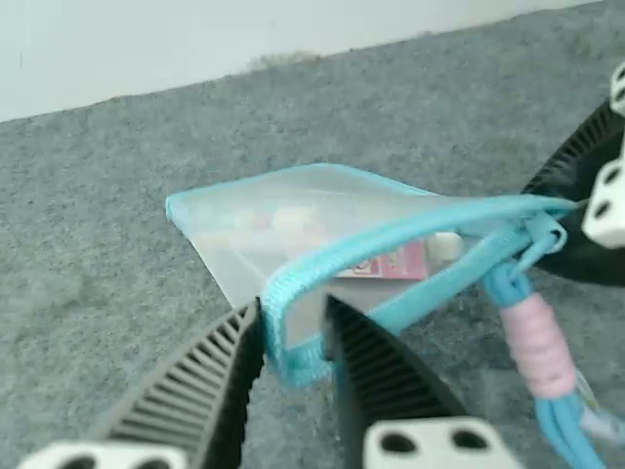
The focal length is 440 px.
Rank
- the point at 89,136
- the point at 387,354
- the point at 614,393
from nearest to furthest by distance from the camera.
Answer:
the point at 387,354
the point at 614,393
the point at 89,136

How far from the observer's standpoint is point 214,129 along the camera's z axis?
40.7 cm

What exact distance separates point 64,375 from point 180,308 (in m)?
0.072

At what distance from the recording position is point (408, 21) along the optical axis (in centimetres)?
46.4

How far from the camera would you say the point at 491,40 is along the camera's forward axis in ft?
1.481

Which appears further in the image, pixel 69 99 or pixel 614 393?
pixel 69 99

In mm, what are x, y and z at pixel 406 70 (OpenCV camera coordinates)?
(95, -163, 436)

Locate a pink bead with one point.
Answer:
[536, 342]

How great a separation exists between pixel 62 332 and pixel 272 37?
33.8 cm

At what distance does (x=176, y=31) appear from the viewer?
43.0 cm

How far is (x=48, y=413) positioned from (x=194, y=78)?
345 mm

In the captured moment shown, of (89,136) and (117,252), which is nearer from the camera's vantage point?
(117,252)

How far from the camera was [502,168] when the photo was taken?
1.073 feet

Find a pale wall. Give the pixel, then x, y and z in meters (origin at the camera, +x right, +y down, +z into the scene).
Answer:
(195, 39), at (-0.114, -0.195, 0.439)

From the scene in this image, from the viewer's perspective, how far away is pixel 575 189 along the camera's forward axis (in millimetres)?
180

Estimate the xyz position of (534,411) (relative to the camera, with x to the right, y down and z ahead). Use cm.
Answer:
(10.5, 8.2, 20.7)

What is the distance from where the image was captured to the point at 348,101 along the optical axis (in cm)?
41.5

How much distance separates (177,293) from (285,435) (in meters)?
0.117

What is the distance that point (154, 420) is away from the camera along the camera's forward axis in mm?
82
